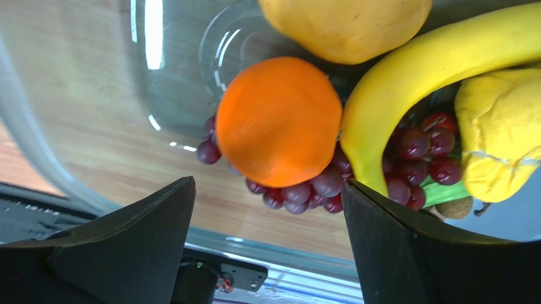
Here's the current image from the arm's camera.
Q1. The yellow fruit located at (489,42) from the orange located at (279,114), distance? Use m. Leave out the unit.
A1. 0.125

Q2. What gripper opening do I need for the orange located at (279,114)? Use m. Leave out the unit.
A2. 0.067

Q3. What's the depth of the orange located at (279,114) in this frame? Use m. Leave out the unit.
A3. 0.138

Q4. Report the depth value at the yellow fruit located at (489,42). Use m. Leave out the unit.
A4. 0.150

